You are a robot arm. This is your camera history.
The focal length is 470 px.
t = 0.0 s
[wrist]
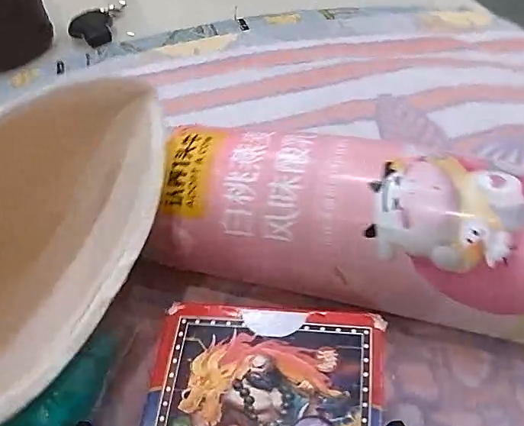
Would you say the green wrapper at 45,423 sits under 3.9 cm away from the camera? No
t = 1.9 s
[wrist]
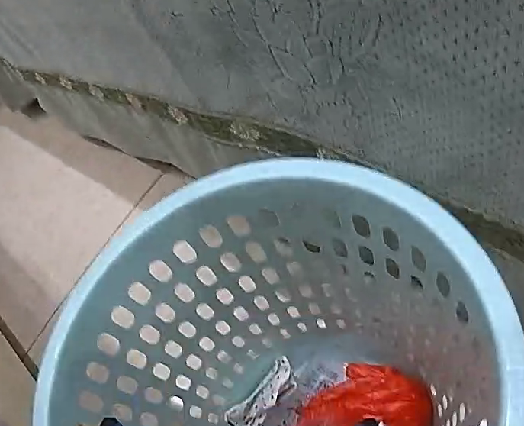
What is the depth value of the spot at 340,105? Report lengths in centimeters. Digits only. 27.8
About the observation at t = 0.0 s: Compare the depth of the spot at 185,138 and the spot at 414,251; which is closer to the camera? spot at 414,251
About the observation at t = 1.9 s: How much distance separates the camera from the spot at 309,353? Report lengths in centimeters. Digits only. 38.7
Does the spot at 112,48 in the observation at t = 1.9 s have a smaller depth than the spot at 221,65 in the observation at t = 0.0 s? No
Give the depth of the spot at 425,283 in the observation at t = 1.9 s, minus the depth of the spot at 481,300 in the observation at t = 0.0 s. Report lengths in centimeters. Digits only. 15.7
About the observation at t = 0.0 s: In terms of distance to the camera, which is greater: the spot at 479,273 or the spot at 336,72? spot at 336,72
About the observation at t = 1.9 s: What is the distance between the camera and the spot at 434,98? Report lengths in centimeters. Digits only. 21.9
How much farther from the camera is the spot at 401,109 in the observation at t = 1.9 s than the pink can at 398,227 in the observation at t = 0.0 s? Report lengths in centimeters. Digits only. 13.7
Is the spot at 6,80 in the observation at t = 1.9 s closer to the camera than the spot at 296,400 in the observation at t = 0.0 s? No
